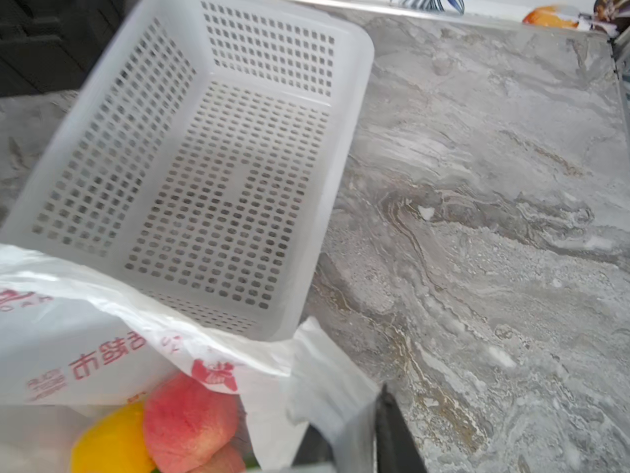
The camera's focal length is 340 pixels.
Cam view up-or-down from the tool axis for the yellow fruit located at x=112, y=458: down
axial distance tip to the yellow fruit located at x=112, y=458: 7.7 centimetres
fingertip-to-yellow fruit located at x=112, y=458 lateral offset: left by 17.4 centimetres
